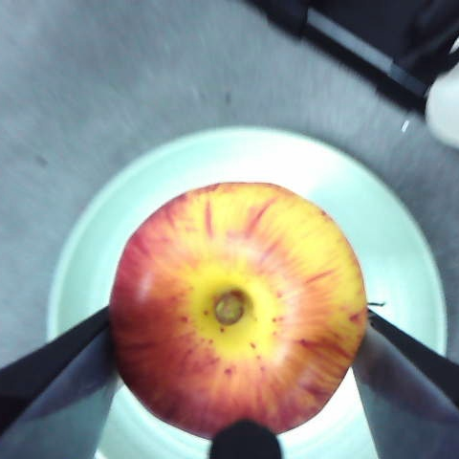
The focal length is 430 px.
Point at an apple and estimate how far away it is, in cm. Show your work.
Location: (238, 303)
Edges: (110, 317), (366, 299)
Apparent size = sqrt((366 - 110)**2 + (317 - 299)**2) = 257 px
Physical size ~ 6.5 cm
Distance = focal length * physical size / apparent size = 430 * 6.5 / 257 = 10.9 cm
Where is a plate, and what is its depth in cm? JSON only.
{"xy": [385, 236], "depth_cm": 23.1}
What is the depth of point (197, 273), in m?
0.103
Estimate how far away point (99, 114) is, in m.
0.269
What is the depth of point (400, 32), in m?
0.253
